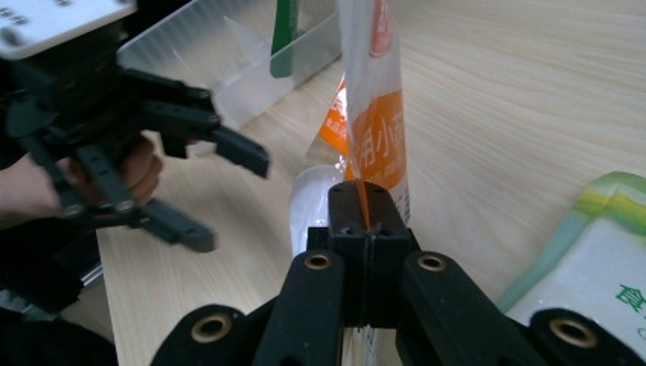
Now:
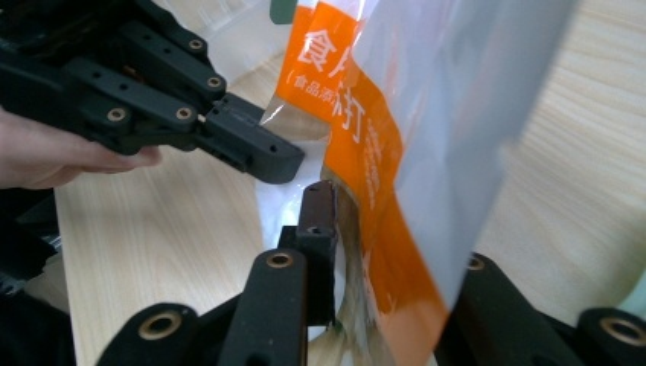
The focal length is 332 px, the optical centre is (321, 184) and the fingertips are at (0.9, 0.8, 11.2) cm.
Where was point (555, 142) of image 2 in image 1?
[496, 157]
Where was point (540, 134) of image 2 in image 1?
[484, 151]
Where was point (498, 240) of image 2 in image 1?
[453, 235]
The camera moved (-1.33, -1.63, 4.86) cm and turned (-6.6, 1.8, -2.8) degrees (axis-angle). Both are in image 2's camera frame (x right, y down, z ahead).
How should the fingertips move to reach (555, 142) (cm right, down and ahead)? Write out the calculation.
In image 1: (496, 157)
Lens distortion: small
Without the rotation = (496, 157) rotated by (6.6, -1.8, 2.8) degrees = (487, 127)
Disparity in x = 487 − 555 = -68 px
Pixels from centre = 487 − 321 = 166 px
Depth = (focal length × move right − pixels from centre × move ahead) ÷ disparity = (332 × (-1.33) − 166 × 4.86) ÷ (-68) = (-441.56 − 806.76) ÷ (-68) = -1248.32 ÷ (-68) = 18.4 cm
Right of the camera = (x − centre x) × depth ÷ focal length = (555 − 321) × 18.4 ÷ 332 = 13.0 cm
Down from the camera = (y − centre y) × depth ÷ focal length = (142 − 184) × 18.4 ÷ 332 = -2.3 cm
From the fingertips = (right, down, depth) − fingertips = (13.0, -2.3, 18.4) − (0.9, 0.8, 11.2) = (12.1, -3.1, 7.2) cm
Between the fingers? no
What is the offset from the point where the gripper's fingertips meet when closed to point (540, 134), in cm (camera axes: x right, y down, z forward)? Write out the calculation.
In image 1: (484, 151)
Lens distortion: small
Without the rotation = (484, 151) rotated by (6.6, -1.8, 2.8) degrees = (476, 120)
Disparity in x = 476 − 540 = -64 px
Pixels from centre = 476 − 321 = 155 px
Depth = (focal length × move right − pixels from centre × move ahead) ÷ disparity = (332 × (-1.33) − 155 × 4.86) ÷ (-64) = (-441.56 − 753.3) ÷ (-64) = -1194.86 ÷ (-64) = 18.7 cm
Right of the camera = (x − centre x) × depth ÷ focal length = (540 − 321) × 18.7 ÷ 332 = 12.3 cm
Down from the camera = (y − centre y) × depth ÷ focal length = (134 − 184) × 18.7 ÷ 332 = -2.8 cm
From the fingertips = (right, down, depth) − fingertips = (12.3, -2.8, 18.7) − (0.9, 0.8, 11.2) = (11.4, -3.6, 7.5) cm
Between the fingers? no
